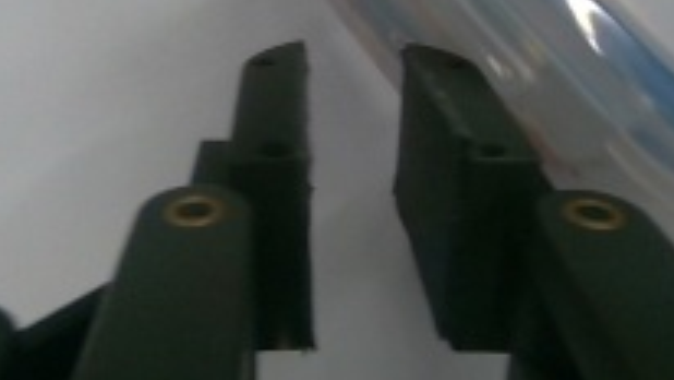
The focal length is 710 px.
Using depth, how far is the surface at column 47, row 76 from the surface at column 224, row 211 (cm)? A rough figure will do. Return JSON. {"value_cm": 9}
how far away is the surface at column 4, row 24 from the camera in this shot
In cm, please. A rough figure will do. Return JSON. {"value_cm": 15}
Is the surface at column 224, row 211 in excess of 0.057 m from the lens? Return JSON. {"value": true}
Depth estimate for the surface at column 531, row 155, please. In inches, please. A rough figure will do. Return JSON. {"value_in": 3}
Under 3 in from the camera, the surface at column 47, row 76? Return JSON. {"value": false}
